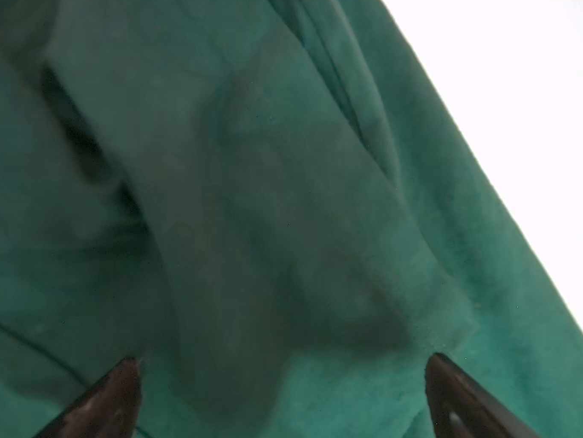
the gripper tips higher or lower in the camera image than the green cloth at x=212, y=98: Lower.
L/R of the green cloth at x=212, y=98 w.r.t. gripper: Left.
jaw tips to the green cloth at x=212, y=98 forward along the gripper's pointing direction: 5.6 cm.
